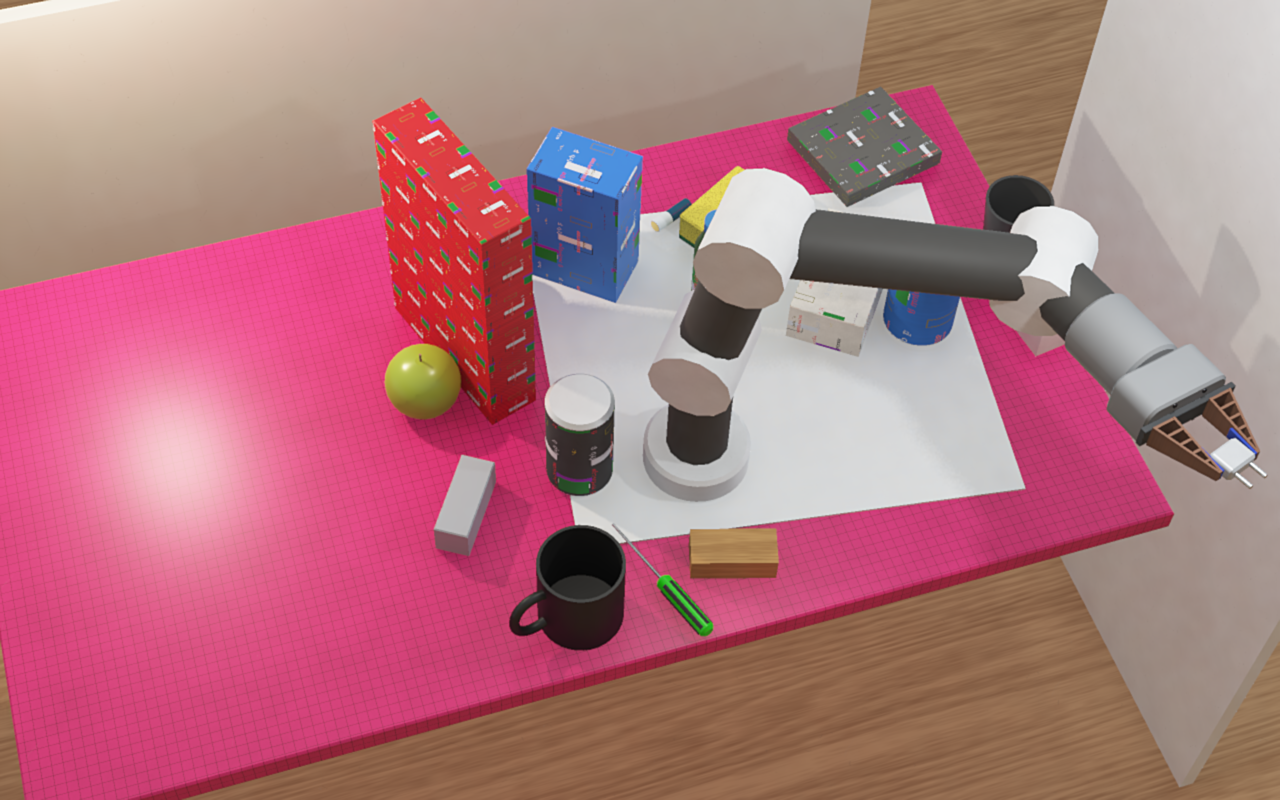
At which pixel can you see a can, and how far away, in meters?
(579, 434), 1.834 meters

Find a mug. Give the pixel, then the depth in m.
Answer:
(576,576), 1.872 m

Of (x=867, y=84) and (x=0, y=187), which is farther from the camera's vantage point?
(x=867, y=84)

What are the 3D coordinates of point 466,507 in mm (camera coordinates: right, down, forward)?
(-166, 103, 1875)

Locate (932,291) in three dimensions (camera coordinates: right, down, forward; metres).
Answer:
(0.258, -0.096, 1.730)

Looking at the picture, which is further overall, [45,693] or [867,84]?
[867,84]

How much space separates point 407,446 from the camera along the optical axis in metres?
1.958

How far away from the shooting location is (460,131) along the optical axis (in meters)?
2.382

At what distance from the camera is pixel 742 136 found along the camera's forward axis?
2.216 m

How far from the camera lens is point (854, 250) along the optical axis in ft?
5.475

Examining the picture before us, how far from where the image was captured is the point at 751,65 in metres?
2.452

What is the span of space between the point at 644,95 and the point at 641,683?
797 mm

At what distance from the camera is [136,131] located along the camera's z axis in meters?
2.216

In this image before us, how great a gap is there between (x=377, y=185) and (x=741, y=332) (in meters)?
0.821

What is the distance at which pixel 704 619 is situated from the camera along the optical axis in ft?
6.004

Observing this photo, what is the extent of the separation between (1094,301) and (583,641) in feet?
1.825

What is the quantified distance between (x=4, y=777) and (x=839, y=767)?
1.095m

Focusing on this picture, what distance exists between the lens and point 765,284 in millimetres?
1632

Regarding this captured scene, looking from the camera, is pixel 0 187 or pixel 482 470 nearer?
pixel 482 470
